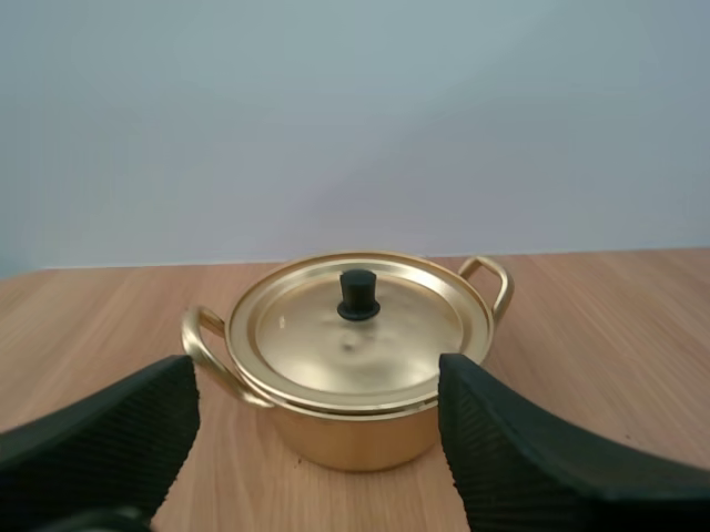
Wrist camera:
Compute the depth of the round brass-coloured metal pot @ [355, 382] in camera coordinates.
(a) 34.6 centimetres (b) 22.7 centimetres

b

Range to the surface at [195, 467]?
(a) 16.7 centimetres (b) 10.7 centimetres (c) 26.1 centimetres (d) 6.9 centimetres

c

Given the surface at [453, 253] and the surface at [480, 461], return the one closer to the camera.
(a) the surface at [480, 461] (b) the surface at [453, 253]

a

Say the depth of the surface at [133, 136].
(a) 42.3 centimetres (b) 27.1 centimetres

a

